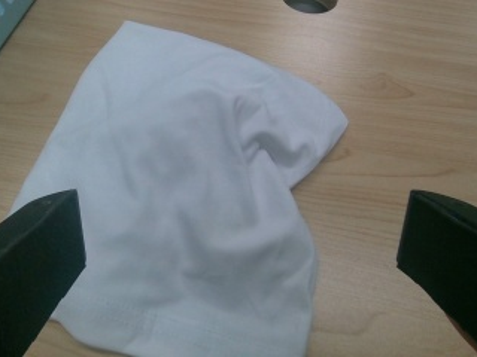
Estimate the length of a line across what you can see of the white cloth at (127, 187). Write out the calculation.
Actual size ≈ 14.9 cm
Endpoints: (33, 171), (301, 219)
Size in the image = sqrt((301 - 33)^2 + (219 - 171)^2) = 272 px
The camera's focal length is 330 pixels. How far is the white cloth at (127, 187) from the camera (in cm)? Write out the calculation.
Distance = focal length * actual size / size in the image = 330 * 14.9 / 272 = 18.1 cm
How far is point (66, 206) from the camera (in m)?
0.08
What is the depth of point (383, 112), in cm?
22.4
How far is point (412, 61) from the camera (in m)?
0.25
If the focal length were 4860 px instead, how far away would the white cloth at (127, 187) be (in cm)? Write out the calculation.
Distance = focal length * actual size / size in the image = 4860 * 14.9 / 272 = 266.2 cm
